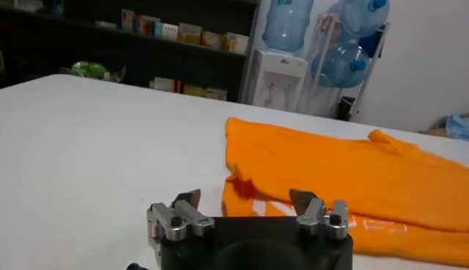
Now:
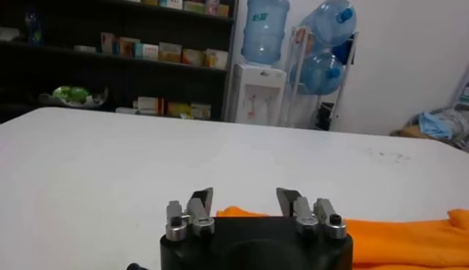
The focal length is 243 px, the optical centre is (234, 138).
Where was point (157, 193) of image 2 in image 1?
[167, 167]
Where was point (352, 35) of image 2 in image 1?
[383, 26]
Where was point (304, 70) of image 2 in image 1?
[327, 61]
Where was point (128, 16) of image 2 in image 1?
out of view
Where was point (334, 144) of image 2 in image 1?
[358, 135]
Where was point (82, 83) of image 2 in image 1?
[101, 60]
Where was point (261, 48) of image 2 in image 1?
[284, 34]
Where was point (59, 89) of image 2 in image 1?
[78, 63]
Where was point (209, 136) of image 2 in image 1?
[226, 116]
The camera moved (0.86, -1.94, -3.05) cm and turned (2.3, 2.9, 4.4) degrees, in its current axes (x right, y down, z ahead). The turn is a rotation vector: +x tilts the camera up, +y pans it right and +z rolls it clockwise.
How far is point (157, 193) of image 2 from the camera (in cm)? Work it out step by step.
Match in image 1: (167, 167)
Lens distortion: small
Without the rotation = (167, 167) rotated by (-2.3, -2.9, -4.4) degrees = (156, 183)
Disparity in y = 183 - 193 = -10 px
Pixels from centre = 183 - 138 = 45 px
Depth = (focal length * move down - pixels from centre * move ahead) / disparity = (243 * (-1.94) - 45 * (-3.05)) / (-10) = (-471.42 - (-137.25)) / (-10) = -334.17 / (-10) = 33.4 cm
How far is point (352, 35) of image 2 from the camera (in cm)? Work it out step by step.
Match in image 1: (383, 26)
Lens distortion: small
Without the rotation = (383, 26) rotated by (-2.3, -2.9, -4.4) degrees = (356, 30)
Disparity in y = 30 - 35 = -5 px, too small to triangulate
Depth by eye: about 151.1 cm
